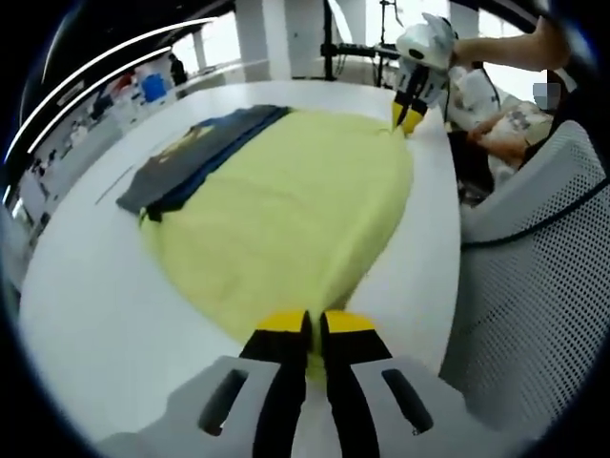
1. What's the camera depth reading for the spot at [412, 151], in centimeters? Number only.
24.1
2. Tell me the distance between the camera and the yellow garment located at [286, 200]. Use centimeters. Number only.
18.5
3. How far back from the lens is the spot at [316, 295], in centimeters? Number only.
12.6
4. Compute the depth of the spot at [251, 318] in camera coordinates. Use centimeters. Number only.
11.7
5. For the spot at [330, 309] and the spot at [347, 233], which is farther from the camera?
spot at [347, 233]
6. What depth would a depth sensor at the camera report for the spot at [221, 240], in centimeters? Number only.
15.7
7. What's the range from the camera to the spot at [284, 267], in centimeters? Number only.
14.1
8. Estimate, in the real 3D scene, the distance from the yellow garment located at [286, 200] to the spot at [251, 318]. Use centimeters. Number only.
10.8
